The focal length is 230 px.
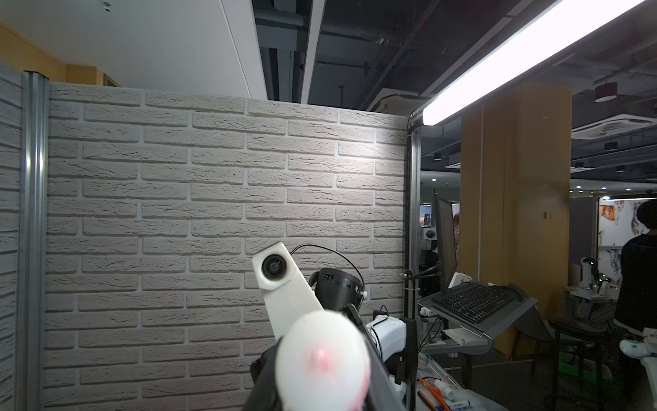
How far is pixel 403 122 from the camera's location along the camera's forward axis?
716 mm

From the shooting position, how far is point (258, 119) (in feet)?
2.100

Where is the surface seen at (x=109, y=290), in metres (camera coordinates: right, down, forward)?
(-0.555, 0.190, 0.596)

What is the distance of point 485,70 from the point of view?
1.461ft

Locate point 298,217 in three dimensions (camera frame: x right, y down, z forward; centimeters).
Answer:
(-7.1, 1.6, 66.6)

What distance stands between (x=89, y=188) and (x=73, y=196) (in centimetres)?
4.1

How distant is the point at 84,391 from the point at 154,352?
18.5 cm

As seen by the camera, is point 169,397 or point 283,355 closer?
point 283,355

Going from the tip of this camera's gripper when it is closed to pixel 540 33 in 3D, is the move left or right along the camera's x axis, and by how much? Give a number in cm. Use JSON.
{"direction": "right", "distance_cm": 33.5}

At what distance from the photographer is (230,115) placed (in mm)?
629

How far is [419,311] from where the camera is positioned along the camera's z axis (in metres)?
0.720

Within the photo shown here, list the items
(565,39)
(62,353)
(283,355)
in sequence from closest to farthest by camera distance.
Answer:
(283,355), (565,39), (62,353)

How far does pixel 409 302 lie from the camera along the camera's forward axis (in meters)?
0.711

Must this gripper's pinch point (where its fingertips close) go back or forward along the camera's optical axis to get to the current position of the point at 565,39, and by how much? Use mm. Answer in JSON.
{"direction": "forward", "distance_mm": 237}

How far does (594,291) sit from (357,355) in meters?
2.785

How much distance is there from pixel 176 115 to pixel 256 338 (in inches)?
23.98

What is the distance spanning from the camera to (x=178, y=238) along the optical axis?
0.618 meters

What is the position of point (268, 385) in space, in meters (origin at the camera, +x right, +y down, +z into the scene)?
(-0.017, 0.049, 0.069)

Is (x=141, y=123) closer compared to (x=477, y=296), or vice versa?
(x=141, y=123)

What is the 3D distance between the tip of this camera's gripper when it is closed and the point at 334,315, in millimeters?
18

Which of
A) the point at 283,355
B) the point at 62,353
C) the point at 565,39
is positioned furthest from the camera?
the point at 62,353

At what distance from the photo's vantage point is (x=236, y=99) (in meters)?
0.630

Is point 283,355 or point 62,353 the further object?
point 62,353

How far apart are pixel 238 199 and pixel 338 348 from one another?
619 millimetres

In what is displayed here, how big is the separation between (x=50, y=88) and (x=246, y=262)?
633 millimetres

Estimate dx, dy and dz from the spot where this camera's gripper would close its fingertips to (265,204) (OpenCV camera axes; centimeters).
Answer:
(-16.4, -6.8, 55.4)

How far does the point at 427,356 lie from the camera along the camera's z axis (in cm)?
103.4
